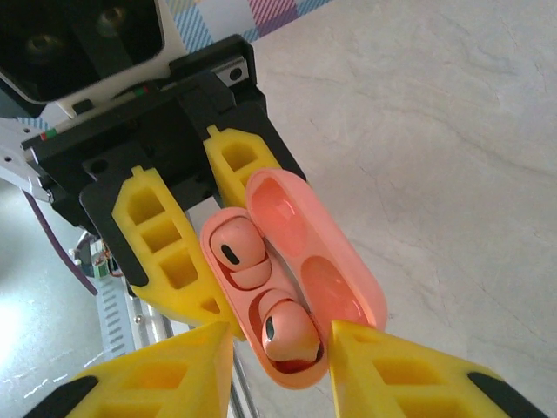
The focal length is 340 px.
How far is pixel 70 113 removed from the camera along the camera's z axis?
0.419ft

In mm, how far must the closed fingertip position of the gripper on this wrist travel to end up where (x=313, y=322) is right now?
12

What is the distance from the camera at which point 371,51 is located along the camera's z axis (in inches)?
20.70

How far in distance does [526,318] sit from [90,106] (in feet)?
1.247

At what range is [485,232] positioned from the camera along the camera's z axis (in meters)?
0.358

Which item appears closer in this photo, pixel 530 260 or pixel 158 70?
pixel 158 70

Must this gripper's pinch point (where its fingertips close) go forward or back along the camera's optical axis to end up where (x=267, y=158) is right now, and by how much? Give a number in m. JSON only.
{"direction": "forward", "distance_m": 0.029}

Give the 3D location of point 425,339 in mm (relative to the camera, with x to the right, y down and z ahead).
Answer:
(145, 124, 326)

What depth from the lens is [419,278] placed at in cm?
35.3

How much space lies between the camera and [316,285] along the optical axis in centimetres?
9.8

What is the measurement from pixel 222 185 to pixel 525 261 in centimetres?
34.3

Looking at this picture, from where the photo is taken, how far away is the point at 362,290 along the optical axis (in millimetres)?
85

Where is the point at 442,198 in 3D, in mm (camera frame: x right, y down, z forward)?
(191, -14, 387)

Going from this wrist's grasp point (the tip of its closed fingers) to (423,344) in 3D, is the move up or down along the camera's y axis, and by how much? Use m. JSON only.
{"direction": "down", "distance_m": 0.093}

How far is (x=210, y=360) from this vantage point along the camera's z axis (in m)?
0.070

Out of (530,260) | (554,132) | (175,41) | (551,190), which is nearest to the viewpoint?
(175,41)

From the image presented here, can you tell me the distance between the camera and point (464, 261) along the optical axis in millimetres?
350

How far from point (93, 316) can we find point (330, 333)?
43.4 centimetres

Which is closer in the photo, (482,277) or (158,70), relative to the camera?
(158,70)

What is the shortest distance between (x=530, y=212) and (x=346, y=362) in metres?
0.382

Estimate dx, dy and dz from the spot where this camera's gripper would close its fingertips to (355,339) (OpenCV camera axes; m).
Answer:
(0.017, -0.006, -0.015)

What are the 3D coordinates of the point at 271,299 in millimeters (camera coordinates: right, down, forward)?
(-1, 26, 102)

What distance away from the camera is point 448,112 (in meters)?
0.438

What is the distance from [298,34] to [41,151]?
0.569m

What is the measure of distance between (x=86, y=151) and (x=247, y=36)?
63.3cm

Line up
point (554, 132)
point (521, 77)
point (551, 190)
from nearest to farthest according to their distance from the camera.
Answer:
point (551, 190)
point (554, 132)
point (521, 77)

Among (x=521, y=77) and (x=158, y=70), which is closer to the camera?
(x=158, y=70)
